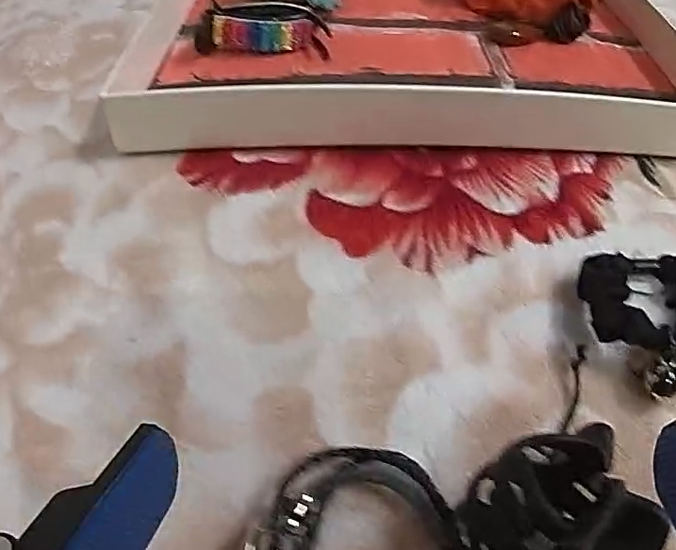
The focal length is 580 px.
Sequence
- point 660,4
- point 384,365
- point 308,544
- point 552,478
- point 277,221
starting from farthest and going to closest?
point 660,4, point 277,221, point 384,365, point 308,544, point 552,478

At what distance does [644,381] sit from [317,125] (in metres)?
0.18

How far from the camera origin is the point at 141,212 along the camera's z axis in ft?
0.82

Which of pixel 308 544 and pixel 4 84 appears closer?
pixel 308 544

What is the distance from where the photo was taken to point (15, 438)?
0.582 ft

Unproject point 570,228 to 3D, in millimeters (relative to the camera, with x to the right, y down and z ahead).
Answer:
(99, -20, 236)

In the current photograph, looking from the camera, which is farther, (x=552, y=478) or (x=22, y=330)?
(x=22, y=330)

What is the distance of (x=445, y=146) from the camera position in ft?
0.90

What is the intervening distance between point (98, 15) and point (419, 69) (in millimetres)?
263

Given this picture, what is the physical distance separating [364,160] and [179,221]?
0.09 m

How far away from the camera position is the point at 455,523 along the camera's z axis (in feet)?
0.47

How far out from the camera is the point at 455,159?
268 mm

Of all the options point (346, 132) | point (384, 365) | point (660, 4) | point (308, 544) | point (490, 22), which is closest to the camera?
point (308, 544)

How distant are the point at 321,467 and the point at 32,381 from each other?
0.11 metres

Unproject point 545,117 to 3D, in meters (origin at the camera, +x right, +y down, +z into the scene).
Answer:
(0.095, -0.074, 0.252)

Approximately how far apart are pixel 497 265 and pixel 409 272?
1.39 inches

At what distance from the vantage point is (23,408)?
18.5 centimetres

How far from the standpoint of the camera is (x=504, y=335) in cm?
20.0

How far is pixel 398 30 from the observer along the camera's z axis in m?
0.35

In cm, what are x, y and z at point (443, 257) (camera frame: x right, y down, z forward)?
(4.1, -0.7, 22.6)

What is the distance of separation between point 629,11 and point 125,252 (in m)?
0.38

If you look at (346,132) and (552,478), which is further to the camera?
(346,132)

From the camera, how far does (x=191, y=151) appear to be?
276 millimetres
